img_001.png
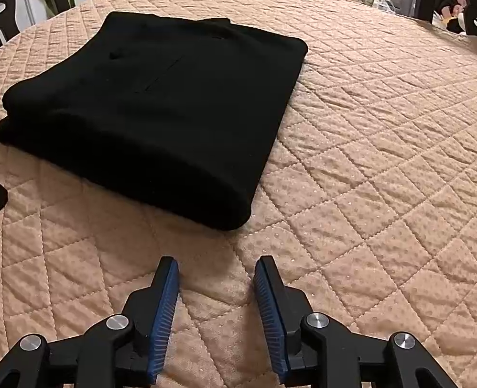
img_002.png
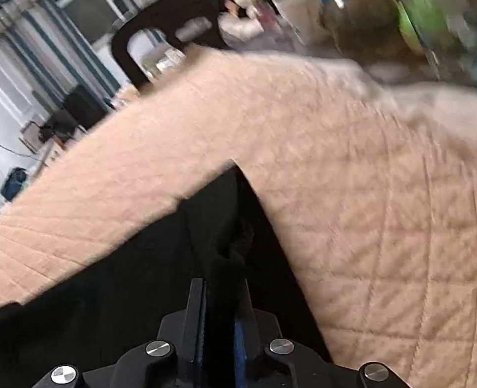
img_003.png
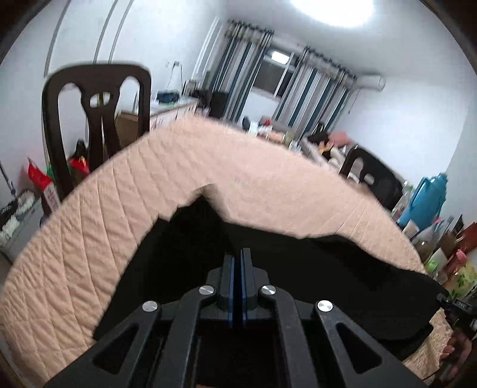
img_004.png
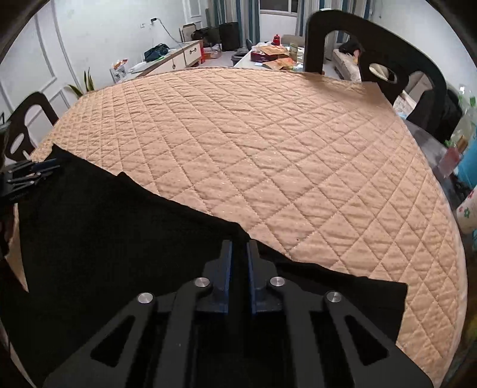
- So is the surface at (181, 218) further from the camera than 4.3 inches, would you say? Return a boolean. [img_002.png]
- True
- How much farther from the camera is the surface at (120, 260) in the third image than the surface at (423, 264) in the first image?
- 1.0 inches.
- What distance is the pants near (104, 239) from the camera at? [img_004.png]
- 5.2 inches.
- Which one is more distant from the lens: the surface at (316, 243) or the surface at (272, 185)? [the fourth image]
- The surface at (272, 185).
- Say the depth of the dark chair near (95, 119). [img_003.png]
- 14.4 inches.
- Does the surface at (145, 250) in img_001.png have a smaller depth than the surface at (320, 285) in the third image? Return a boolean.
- True
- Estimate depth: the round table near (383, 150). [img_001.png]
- 7.2 inches.
